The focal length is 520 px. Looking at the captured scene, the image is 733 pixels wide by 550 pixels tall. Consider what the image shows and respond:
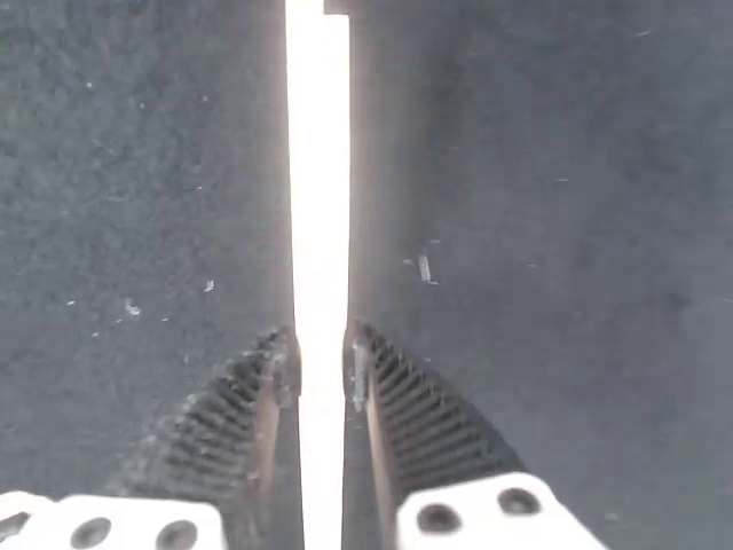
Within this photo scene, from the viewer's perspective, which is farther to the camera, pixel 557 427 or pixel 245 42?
pixel 557 427

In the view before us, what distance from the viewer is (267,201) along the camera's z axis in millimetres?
151

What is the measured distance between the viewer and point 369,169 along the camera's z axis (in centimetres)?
15.4

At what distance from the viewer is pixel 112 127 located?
138 millimetres

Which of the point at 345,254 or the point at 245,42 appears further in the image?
the point at 345,254

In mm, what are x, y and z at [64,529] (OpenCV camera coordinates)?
(-40, 35, 70)

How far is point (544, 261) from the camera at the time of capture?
0.172m

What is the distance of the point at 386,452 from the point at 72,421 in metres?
0.115

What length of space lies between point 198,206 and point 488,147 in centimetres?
8.7

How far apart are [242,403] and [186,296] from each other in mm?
65

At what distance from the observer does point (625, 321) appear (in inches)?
7.25

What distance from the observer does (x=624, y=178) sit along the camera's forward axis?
169 mm

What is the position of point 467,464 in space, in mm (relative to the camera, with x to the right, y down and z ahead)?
(18, 32, 86)

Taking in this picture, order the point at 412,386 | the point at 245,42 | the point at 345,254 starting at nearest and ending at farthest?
1. the point at 412,386
2. the point at 245,42
3. the point at 345,254

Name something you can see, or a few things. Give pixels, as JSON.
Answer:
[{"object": "loose chopstick", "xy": [320, 196]}]

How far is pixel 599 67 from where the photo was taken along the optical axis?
157 mm

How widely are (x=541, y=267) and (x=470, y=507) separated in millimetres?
112

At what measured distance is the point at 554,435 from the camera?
19.3cm
